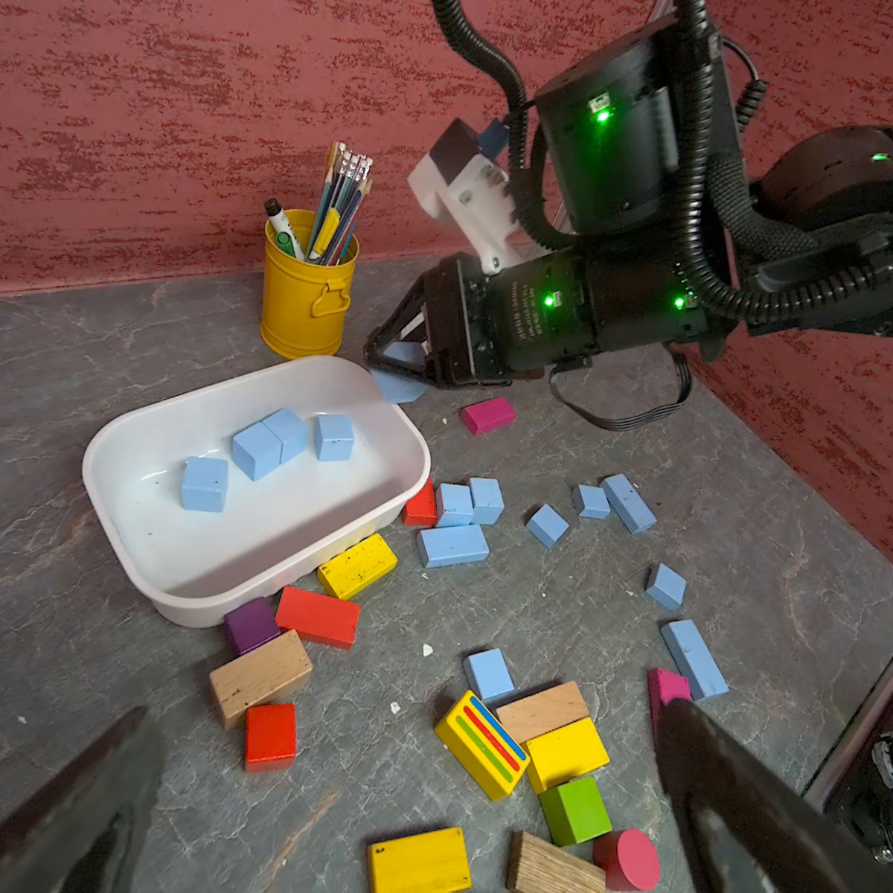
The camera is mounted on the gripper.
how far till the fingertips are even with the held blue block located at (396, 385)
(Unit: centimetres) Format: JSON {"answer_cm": 26}
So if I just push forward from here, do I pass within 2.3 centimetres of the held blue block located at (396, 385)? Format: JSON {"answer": false}
